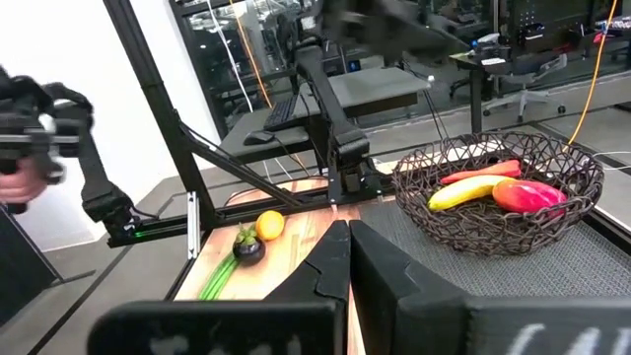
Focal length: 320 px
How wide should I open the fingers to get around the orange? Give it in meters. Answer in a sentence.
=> The real-world width of the orange is close to 0.061 meters.
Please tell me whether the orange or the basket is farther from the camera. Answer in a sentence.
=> In terms of distance to the camera, between the orange and the basket the larger belongs to the orange.
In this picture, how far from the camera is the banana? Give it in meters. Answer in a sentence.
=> Measured from the camera, the banana is 0.606 meters away.
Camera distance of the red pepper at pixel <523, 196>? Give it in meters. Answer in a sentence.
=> Relative to the camera, the red pepper at pixel <523, 196> sits at a depth of 0.517 meters.
